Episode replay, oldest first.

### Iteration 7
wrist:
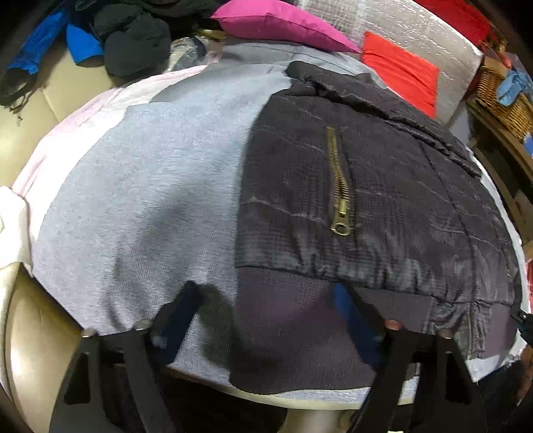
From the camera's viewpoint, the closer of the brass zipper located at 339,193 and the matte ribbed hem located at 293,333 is the matte ribbed hem.

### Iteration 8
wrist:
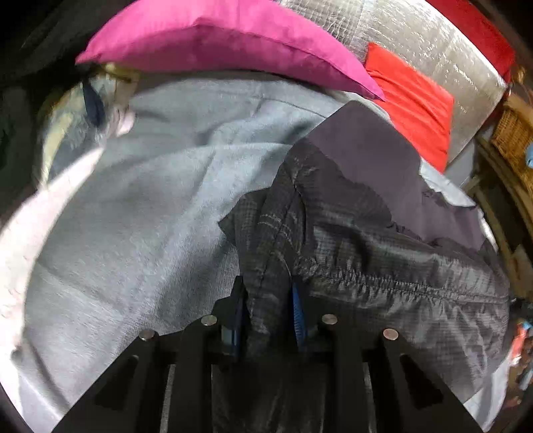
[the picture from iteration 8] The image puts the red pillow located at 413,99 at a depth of 16.8 inches.
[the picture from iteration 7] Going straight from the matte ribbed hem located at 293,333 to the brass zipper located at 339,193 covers 3.8 inches.
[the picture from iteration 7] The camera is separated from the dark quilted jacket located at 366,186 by 5.8 inches.
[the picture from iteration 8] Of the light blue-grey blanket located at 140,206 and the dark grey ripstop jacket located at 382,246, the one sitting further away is the light blue-grey blanket.
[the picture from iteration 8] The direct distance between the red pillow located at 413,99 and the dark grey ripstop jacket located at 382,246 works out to 25.3 inches.
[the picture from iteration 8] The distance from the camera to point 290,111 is 9.9 inches.
